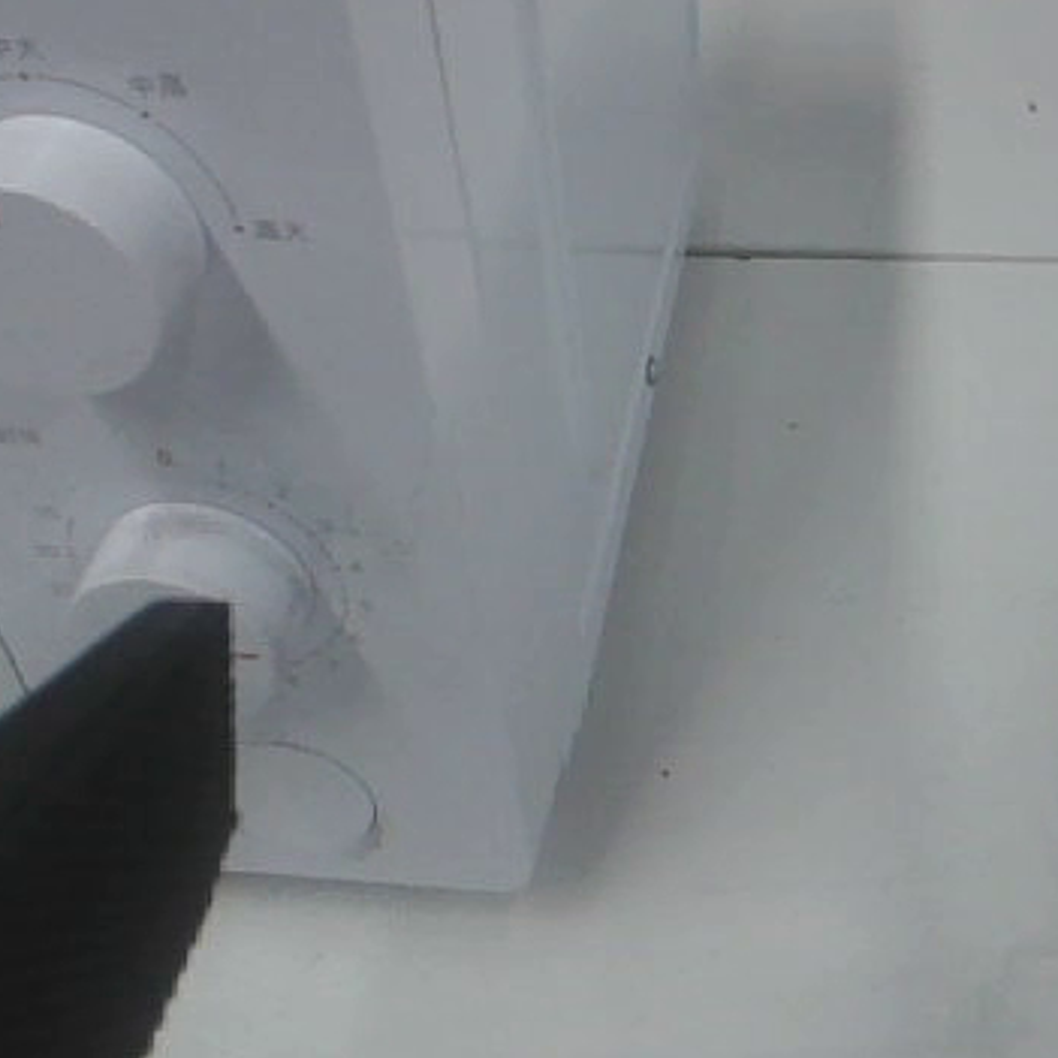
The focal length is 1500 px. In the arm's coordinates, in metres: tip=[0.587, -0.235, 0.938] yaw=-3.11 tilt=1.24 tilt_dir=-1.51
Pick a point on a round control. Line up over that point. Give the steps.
Round control: pixel (55, 251)
Going straight down, the gripper lands: below the image
Error right in the image ~ -0.082 m
Error up in the image ~ 0.092 m
Image right, in the arm's axes = (cos(yaw), sin(yaw)) = (cos(-3.11), sin(-3.11)) = (-1.000, -0.032)
Image up, in the arm's axes = (-sin(yaw), cos(yaw)) = (0.032, -1.000)
Move = error right * image right + error up * image up = -0.082 * (-1.000, -0.032) + 0.092 * (0.032, -1.000) = (0.085, -0.089) m
New position = tip + move = (0.587, -0.235) + (0.085, -0.089) = (0.672, -0.324) m
Length of the move = sqrt(0.085**2 + (-0.089)**2) = 0.123 m
Lined up before the move (within 0.02 m)? 0.123 >= 0.02, so no
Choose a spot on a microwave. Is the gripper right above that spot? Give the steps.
Microwave: pixel (194, 25)
Going straight down, the gripper lands: below the image
Error right in the image ~ -0.061 m
Error up in the image ~ 0.107 m
Image right, in the arm's axes = (cos(yaw), sin(yaw)) = (cos(-3.11), sin(-3.11)) = (-1.000, -0.032)
Image up, in the arm's axes = (-sin(yaw), cos(yaw)) = (0.032, -1.000)
Move = error right * image right + error up * image up = -0.061 * (-1.000, -0.032) + 0.107 * (0.032, -1.000) = (0.064, -0.105) m
New position = tip + move = (0.587, -0.235) + (0.064, -0.105) = (0.651, -0.340) m
Length of the move = sqrt(0.064**2 + (-0.105)**2) = 0.123 m
Lined up (within 0.02 m)? 0.123 >= 0.02, so no
